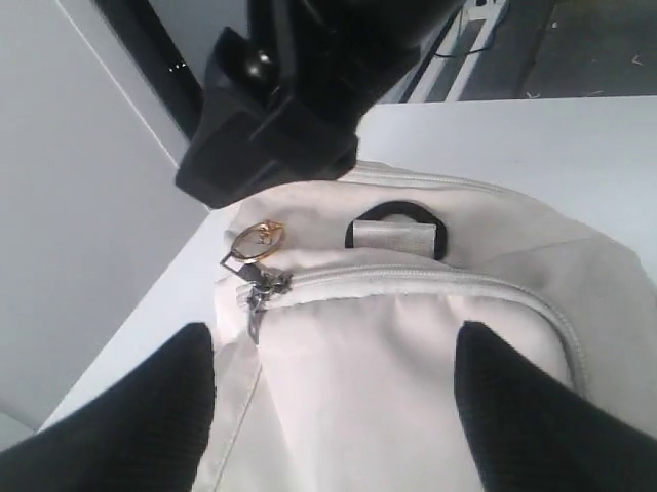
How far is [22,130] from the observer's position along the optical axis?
0.688 metres

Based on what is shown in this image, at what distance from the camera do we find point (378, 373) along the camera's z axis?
0.241 meters

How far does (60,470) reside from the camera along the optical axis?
0.205 ft

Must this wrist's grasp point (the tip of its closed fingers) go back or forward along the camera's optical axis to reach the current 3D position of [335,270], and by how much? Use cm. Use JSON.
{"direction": "forward", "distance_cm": 14.6}

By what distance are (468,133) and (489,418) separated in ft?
1.713

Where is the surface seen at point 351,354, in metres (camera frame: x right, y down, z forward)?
(0.012, 0.065, 0.251)

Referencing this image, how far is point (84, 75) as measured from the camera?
31.05 inches

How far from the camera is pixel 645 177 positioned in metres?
0.443

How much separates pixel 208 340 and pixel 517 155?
1.570 feet

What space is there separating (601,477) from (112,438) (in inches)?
2.48

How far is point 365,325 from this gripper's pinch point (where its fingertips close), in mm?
135

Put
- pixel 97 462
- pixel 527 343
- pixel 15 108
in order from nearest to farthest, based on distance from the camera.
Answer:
pixel 97 462 < pixel 527 343 < pixel 15 108

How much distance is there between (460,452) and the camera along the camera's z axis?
8.24 inches

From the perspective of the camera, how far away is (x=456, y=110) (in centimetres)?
62.7

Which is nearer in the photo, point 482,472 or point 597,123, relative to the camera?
point 482,472

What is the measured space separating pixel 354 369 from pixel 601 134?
0.394 metres

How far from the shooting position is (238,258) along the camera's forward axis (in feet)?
0.989

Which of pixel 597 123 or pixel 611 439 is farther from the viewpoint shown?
pixel 597 123

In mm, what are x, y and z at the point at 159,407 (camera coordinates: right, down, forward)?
(-28, 30, 84)

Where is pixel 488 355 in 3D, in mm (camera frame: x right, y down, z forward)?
(30, 25, 96)

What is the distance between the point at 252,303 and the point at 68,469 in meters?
0.226

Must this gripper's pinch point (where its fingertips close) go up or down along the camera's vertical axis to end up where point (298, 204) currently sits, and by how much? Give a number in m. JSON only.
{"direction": "up", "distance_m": 0.044}

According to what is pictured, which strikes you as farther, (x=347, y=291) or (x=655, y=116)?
(x=655, y=116)

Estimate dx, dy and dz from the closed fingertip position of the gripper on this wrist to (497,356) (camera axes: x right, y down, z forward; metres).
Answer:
(0.030, -0.007, -0.025)

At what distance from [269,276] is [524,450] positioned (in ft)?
0.703

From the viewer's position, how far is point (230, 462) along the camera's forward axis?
304 millimetres

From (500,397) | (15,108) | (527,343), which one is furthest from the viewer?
(15,108)
